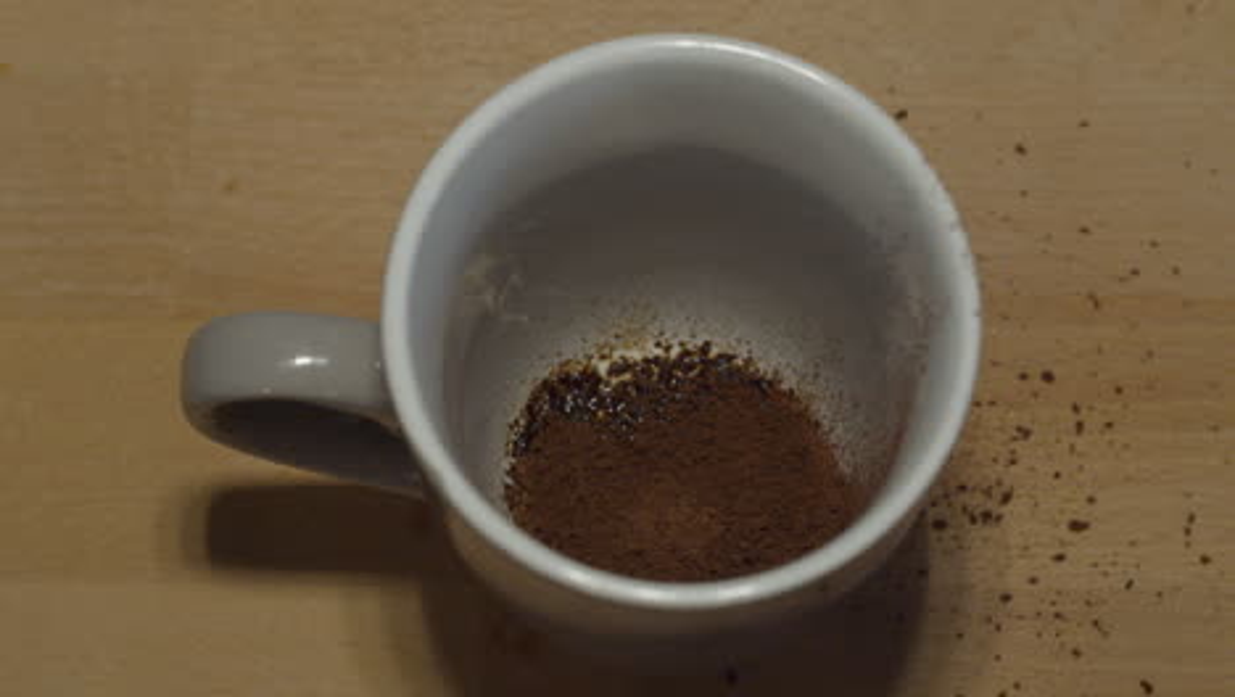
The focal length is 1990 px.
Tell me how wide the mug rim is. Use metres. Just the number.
0.082
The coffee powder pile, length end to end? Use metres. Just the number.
0.057
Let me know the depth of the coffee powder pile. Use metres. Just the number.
0.329
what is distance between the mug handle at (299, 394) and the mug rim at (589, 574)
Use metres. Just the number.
0.051
